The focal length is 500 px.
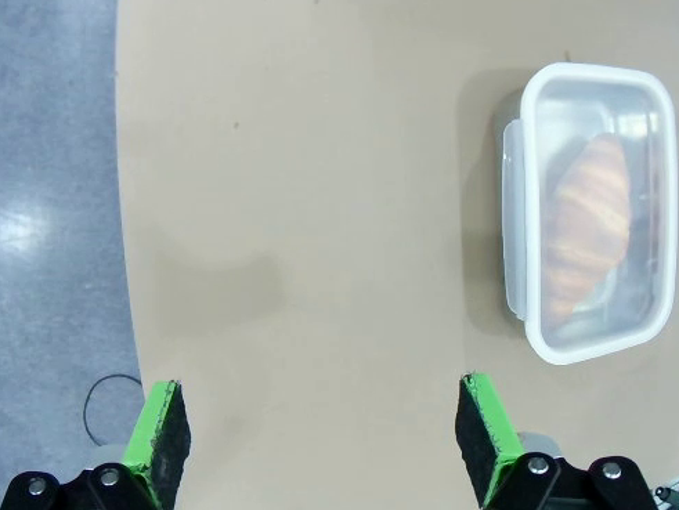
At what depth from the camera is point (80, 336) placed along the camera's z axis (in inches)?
45.63

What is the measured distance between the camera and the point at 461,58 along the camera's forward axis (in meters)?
0.321

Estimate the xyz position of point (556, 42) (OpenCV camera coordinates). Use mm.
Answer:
(163, -161, 331)

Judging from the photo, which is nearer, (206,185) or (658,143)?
(206,185)

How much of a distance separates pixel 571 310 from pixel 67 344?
1205 mm

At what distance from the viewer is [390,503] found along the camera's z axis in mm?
371

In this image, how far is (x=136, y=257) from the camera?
0.306 meters

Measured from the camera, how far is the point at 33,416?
116.6 cm

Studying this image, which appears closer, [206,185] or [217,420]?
[206,185]

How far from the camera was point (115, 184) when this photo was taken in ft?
3.676

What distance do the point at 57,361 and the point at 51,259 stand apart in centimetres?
27.3

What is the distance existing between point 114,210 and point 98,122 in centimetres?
22.1

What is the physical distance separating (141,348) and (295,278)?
115 millimetres

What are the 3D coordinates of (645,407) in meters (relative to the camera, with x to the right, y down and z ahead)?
(0.295, 0.147, 0.408)

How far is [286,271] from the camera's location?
0.325 meters

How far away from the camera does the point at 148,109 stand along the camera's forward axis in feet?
0.955

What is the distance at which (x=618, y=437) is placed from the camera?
40.7 cm

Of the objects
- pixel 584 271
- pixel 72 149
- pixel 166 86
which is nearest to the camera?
pixel 166 86

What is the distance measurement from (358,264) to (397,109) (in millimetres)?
106

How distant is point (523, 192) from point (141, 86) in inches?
9.93

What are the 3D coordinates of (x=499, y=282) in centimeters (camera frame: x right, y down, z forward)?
(11.8, 2.0, 35.6)

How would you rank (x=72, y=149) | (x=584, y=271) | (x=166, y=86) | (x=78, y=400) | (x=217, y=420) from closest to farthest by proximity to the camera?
(x=166, y=86) → (x=217, y=420) → (x=584, y=271) → (x=72, y=149) → (x=78, y=400)

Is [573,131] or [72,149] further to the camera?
[72,149]
